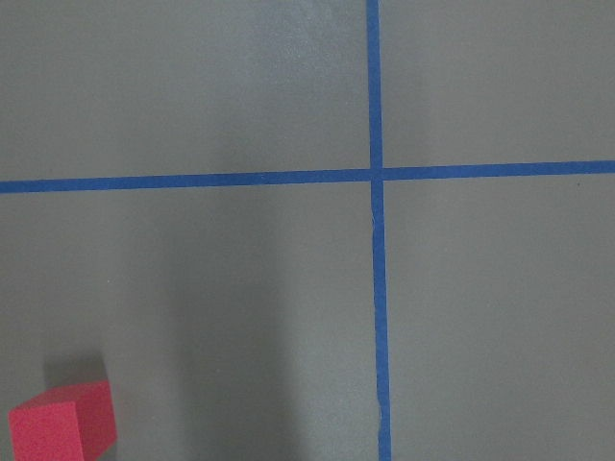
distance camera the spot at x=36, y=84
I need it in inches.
That's 14.5 in.
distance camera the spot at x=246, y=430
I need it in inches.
That's 14.4 in.
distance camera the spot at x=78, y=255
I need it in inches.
That's 14.5 in.
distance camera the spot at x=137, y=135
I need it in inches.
That's 14.5 in.
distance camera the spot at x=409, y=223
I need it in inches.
That's 14.3 in.
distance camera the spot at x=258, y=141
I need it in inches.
That's 14.4 in.
